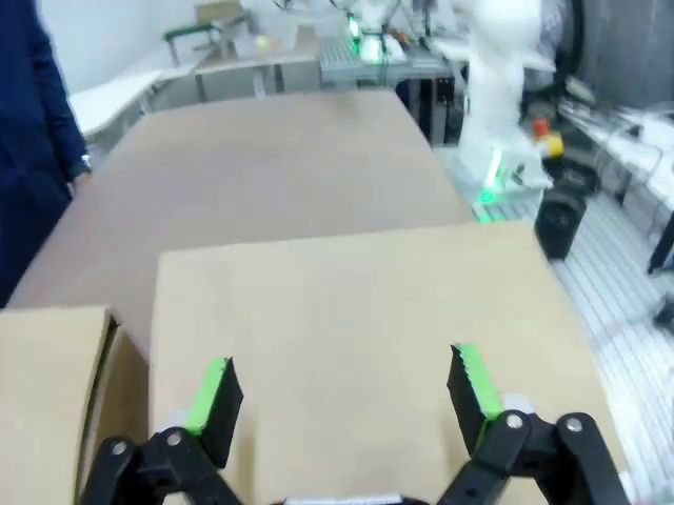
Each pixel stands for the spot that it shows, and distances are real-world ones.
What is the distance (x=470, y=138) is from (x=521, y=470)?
0.721 metres

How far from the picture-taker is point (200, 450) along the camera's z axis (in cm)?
8.3

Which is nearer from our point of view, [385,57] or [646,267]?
[646,267]

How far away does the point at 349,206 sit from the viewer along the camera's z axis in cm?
45.9

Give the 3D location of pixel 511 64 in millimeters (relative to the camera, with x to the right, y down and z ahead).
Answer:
(312, -346, 573)

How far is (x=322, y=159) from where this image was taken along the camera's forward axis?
0.552 metres

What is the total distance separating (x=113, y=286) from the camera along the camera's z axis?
0.365 meters

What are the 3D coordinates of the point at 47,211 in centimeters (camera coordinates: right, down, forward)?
(-44.5, -7.1, 46.7)

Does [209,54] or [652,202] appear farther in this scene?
[209,54]

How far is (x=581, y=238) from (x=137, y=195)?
0.769 m

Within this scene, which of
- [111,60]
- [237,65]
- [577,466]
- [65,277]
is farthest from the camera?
[111,60]

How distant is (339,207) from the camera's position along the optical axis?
460 mm

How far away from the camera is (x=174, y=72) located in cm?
137.8

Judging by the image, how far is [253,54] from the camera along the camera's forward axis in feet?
4.907

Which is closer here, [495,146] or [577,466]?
[577,466]

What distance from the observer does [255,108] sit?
72.7cm

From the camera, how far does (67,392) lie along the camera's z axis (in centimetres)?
17.0

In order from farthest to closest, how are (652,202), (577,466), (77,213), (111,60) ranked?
(111,60)
(652,202)
(77,213)
(577,466)

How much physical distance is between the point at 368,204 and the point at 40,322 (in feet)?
1.218

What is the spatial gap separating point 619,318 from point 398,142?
1.503ft

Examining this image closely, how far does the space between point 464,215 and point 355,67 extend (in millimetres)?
1283

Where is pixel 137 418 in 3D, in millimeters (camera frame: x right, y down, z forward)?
(-136, 109, 220)

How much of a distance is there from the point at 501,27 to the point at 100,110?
40.56 inches
